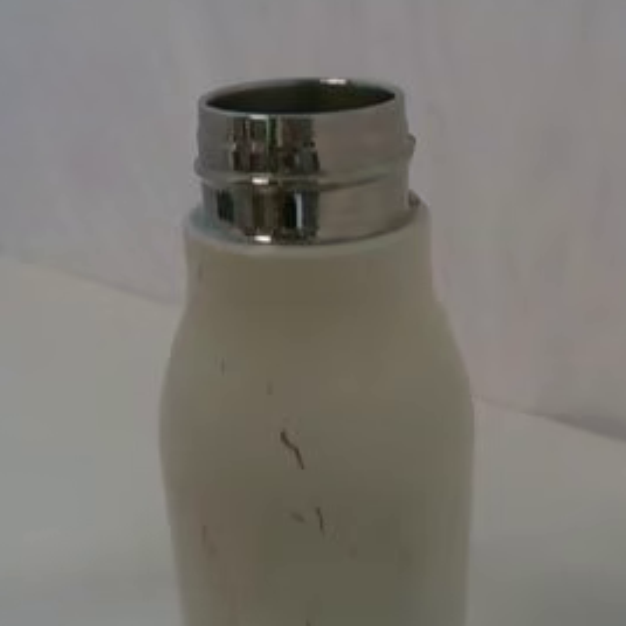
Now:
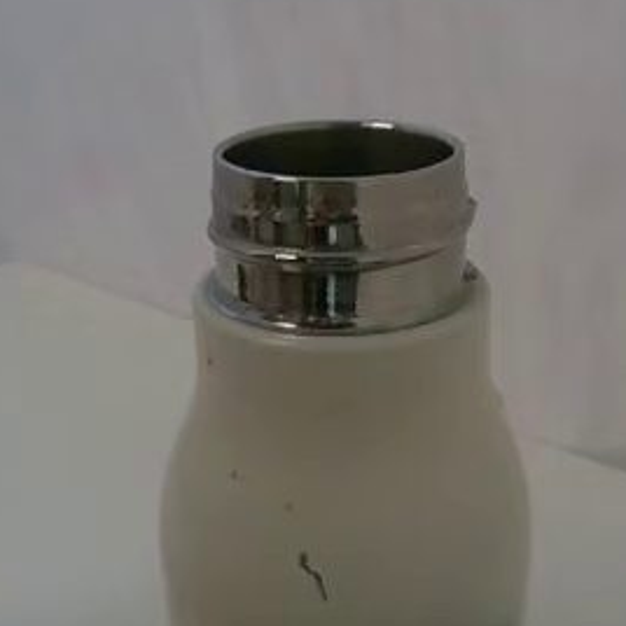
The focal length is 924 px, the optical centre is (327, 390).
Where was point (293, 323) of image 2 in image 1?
[267, 236]
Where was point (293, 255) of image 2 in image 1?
[266, 179]
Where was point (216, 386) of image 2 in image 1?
[204, 298]
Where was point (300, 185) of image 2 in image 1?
[270, 121]
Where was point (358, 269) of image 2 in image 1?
[318, 190]
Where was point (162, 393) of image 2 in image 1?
[145, 372]
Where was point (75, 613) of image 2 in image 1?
[71, 567]
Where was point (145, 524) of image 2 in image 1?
[134, 488]
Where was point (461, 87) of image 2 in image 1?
[420, 73]
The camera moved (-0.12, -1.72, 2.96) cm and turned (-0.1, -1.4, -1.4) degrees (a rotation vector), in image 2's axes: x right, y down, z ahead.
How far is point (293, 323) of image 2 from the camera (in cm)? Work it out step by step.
Match in image 1: (267, 236)
Lens distortion: small
With the camera's turn undone = (267, 236) rotated by (0.1, 1.4, 1.4) degrees = (293, 233)
Parallax in y = 233 − 323 = -90 px
Pixels from centre = 233 − 390 = -157 px
Depth = (focal length × move down − pixels from centre × move ahead) ÷ parallax = (924 × (-1.72) − (-157) × 2.96) ÷ (-90) = (-1589.28 − (-464.72)) ÷ (-90) = -1124.56 ÷ (-90) = 12.5 cm
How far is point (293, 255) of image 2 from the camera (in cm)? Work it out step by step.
Match in image 1: (266, 179)
Lens distortion: small
With the camera's turn undone = (266, 179) rotated by (0.1, 1.4, 1.4) degrees = (294, 176)
Parallax in y = 176 − 255 = -79 px
Pixels from centre = 176 − 390 = -214 px
Depth = (focal length × move down − pixels from centre × move ahead) ÷ parallax = (924 × (-1.72) − (-214) × 2.96) ÷ (-79) = (-1589.28 − (-633.44)) ÷ (-79) = -955.84 ÷ (-79) = 12.1 cm
